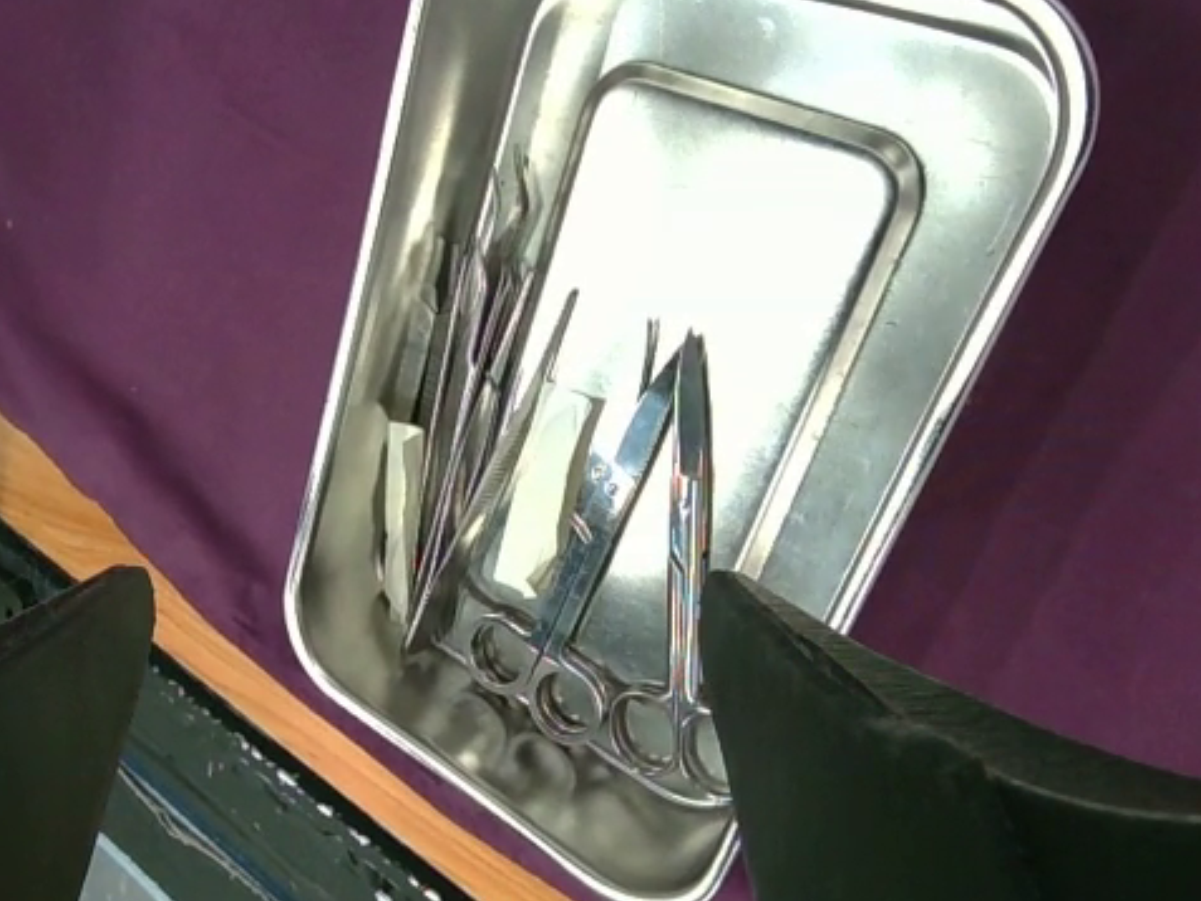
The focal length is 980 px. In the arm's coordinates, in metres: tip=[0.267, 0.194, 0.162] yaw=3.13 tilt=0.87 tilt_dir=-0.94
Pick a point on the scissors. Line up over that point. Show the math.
Scissors: at (681, 474)
Going straight down, the gripper lands at: (749, 448)
Error right in the image ≈ -0.019 m
Error up in the image ≈ -0.009 m
Image right, in the arm's axes = (cos(yaw), sin(yaw)) = (cos(3.13), sin(3.13)) = (-1.000, 0.012)
Image up, in the arm's axes = (-sin(yaw), cos(yaw)) = (-0.012, -1.000)
Move = error right × image right + error up × image up = -0.019 × (-1.000, 0.012) + (-0.009) × (-0.012, -1.000) = (0.019, 0.009) m
Goal = tip + move = (0.267, 0.194) + (0.019, 0.009) = (0.286, 0.203) m
Distance to move = √(0.019² + 0.009²) = 0.021 m
Lined up already (within 0.02 m)? 0.021 ≥ 0.02, so no
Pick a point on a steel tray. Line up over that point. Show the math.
Steel tray: at (751, 222)
Going straight down, the gripper lands at: (749, 448)
Error right in the image ≈ -0.002 m
Error up in the image ≈ 0.060 m
Image right, in the arm's axes = (cos(yaw), sin(yaw)) = (cos(3.13), sin(3.13)) = (-1.000, 0.012)
Image up, in the arm's axes = (-sin(yaw), cos(yaw)) = (-0.012, -1.000)
Move = error right × image right + error up × image up = -0.002 × (-1.000, 0.012) + 0.060 × (-0.012, -1.000) = (0.001, -0.060) m
Goal = tip + move = (0.267, 0.194) + (0.001, -0.060) = (0.268, 0.134) m
Distance to move = √(0.001² + (-0.060)²) = 0.060 m
Lined up already (within 0.02 m)? 0.060 ≥ 0.02, so no
